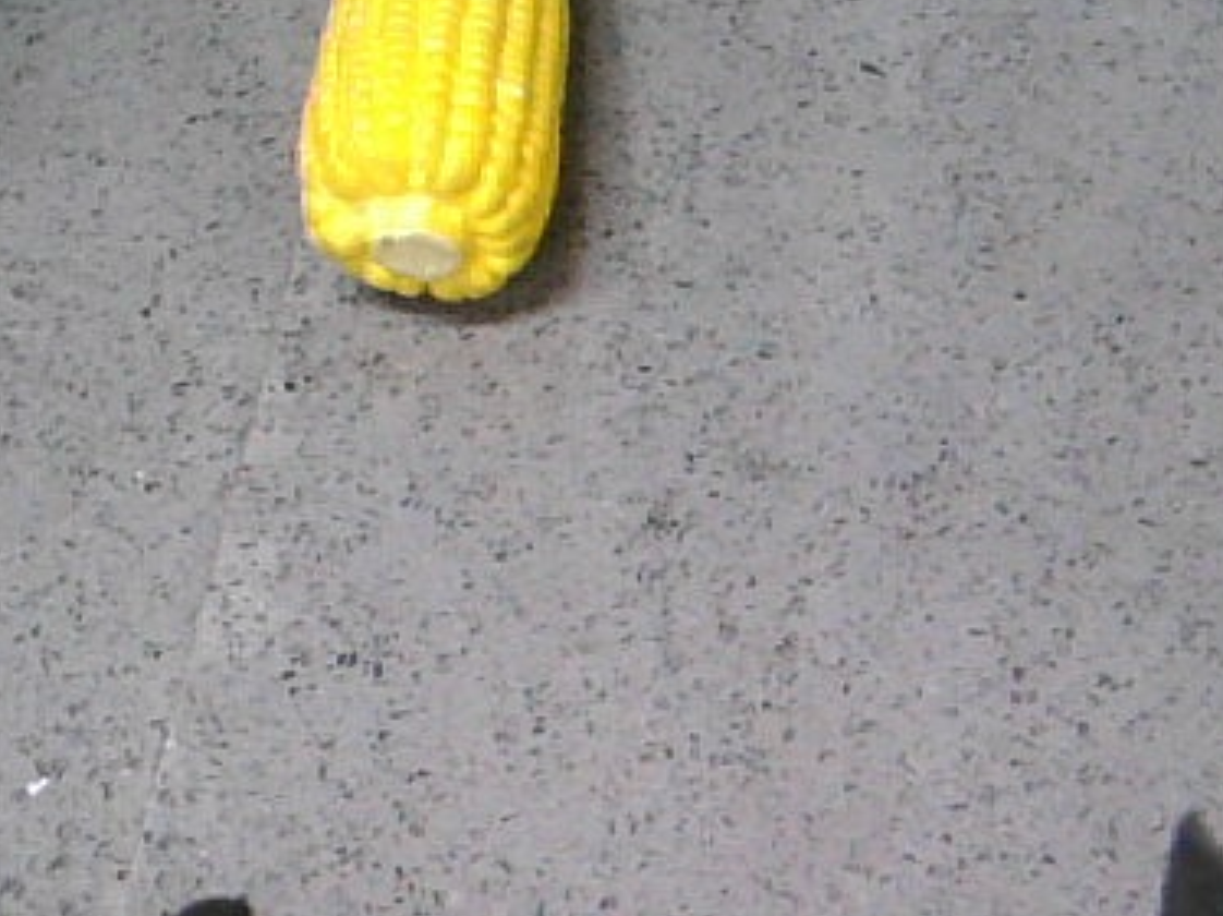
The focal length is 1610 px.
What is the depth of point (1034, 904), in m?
0.267
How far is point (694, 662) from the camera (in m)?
0.293
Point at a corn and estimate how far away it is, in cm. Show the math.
Pixel: (436, 96)
Endpoints: (322, 43), (563, 63)
Span in pixels = sqrt((563 - 322)^2 + (63 - 43)^2) = 242 px
Actual span ≈ 4.8 cm
Depth = focal length * actual span / span in pixels = 1610 * 4.8 / 242 = 31.9 cm
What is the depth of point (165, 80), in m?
0.379
